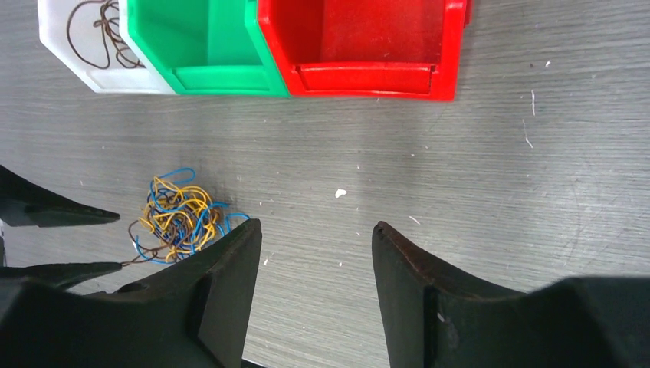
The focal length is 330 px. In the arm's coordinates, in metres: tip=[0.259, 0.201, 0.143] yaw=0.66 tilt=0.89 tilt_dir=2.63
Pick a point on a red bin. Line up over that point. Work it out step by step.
Red bin: at (355, 47)
Going straight down, the gripper lands at: (387, 198)
Error right in the picture ≈ -0.024 m
Error up in the picture ≈ 0.119 m
Picture right, in the arm's axes = (cos(yaw), sin(yaw)) = (cos(0.66), sin(0.66)) = (0.790, 0.613)
Picture up, in the arm's axes = (-sin(yaw), cos(yaw)) = (-0.613, 0.790)
Move = error right × picture right + error up × picture up = -0.024 × (0.790, 0.613) + 0.119 × (-0.613, 0.790) = (-0.092, 0.079) m
New position = tip + move = (0.259, 0.201) + (-0.092, 0.079) = (0.167, 0.280) m
Distance to move = √((-0.092)² + 0.079²) = 0.121 m
Lined up to begin with (within 0.02 m)? 0.121 ≥ 0.02, so no
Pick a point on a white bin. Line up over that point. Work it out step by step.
White bin: at (116, 80)
Going straight down, the gripper lands at: (387, 198)
Error right in the picture ≈ -0.255 m
Error up in the picture ≈ 0.110 m
Picture right, in the arm's axes = (cos(yaw), sin(yaw)) = (cos(0.66), sin(0.66)) = (0.790, 0.613)
Picture up, in the arm's axes = (-sin(yaw), cos(yaw)) = (-0.613, 0.790)
Move = error right × picture right + error up × picture up = -0.255 × (0.790, 0.613) + 0.110 × (-0.613, 0.790) = (-0.269, -0.069) m
New position = tip + move = (0.259, 0.201) + (-0.269, -0.069) = (-0.010, 0.132) m
Distance to move = √((-0.269)² + (-0.069)²) = 0.278 m
Lined up to begin with (within 0.02 m)? 0.278 ≥ 0.02, so no
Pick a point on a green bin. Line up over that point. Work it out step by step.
Green bin: at (197, 36)
Going straight down, the gripper lands at: (387, 198)
Error right in the picture ≈ -0.172 m
Error up in the picture ≈ 0.146 m
Picture right, in the arm's axes = (cos(yaw), sin(yaw)) = (cos(0.66), sin(0.66)) = (0.790, 0.613)
Picture up, in the arm's axes = (-sin(yaw), cos(yaw)) = (-0.613, 0.790)
Move = error right × picture right + error up × picture up = -0.172 × (0.790, 0.613) + 0.146 × (-0.613, 0.790) = (-0.225, 0.010) m
New position = tip + move = (0.259, 0.201) + (-0.225, 0.010) = (0.034, 0.211) m
Distance to move = √((-0.225)² + 0.010²) = 0.225 m
Lined up to begin with (within 0.02 m)? 0.225 ≥ 0.02, so no
